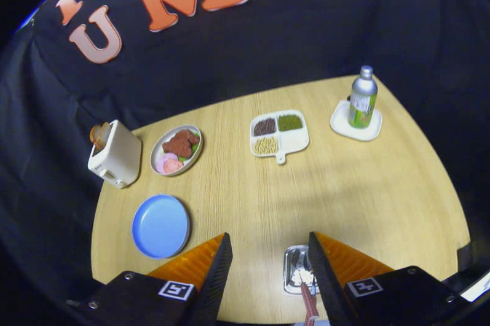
Query: Judging by the image, how wide do you think the white divided dish @ <291, 139> is (millimetres)?
Result: 158mm.
Query: the depth at the white divided dish @ <291, 139> (millimetres)?
Result: 514mm.
